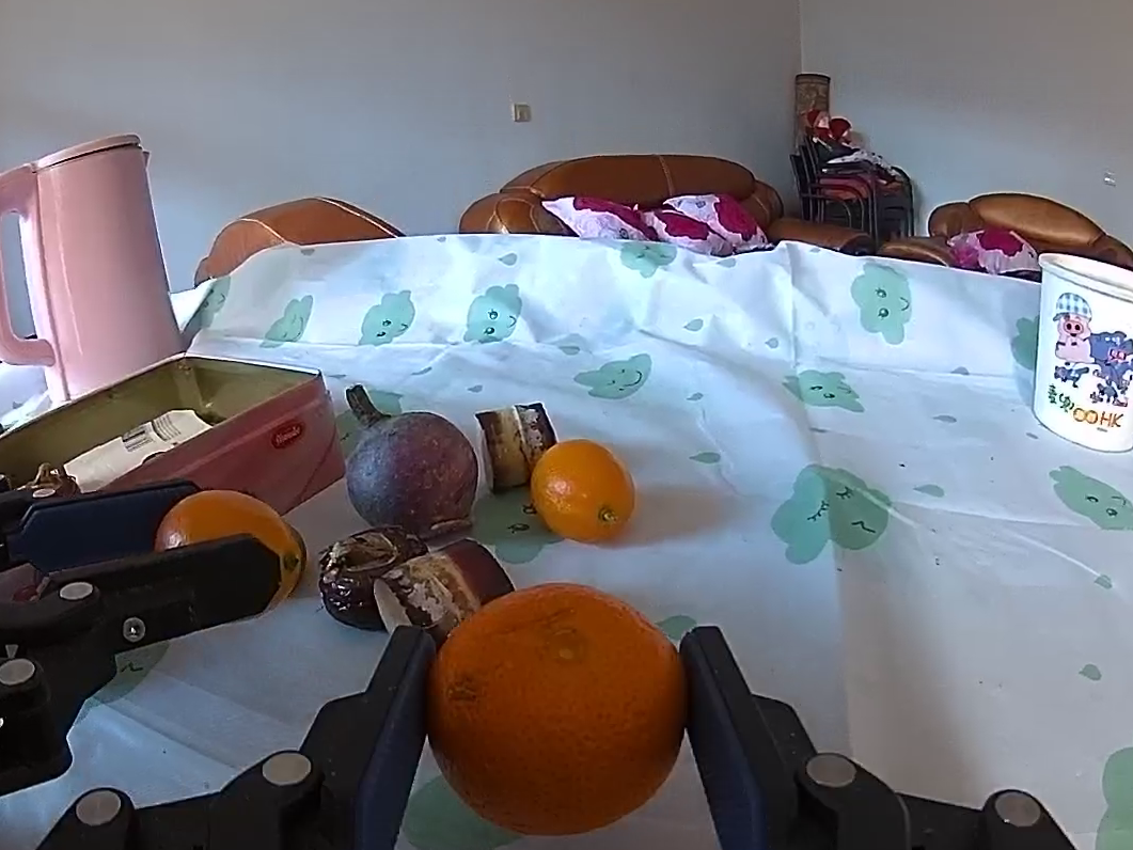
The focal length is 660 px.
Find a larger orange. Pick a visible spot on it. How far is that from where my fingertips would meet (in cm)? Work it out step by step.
Where the fingertips would meet: pixel (558, 655), depth: about 12.9 cm
Larger orange: pixel (559, 711), depth: about 9.5 cm
Forward = object depth - fingertip depth = 9.5 - 12.9 = -3.4 cm
Right of the fingertips: about 0.0 cm
Down from the fingertips: about -0.1 cm
Distance = sqrt(forward^2 + right^2 + down^2) = sqrt((-3.4)^2 + 0.0^2 + (-0.1)^2) = 3.4 cm
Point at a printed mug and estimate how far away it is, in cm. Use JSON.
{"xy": [1096, 353], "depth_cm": 25.7}
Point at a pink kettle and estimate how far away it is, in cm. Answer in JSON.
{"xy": [71, 263], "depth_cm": 41.0}
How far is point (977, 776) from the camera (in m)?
0.126
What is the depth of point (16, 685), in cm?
6.6
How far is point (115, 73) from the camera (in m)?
1.646
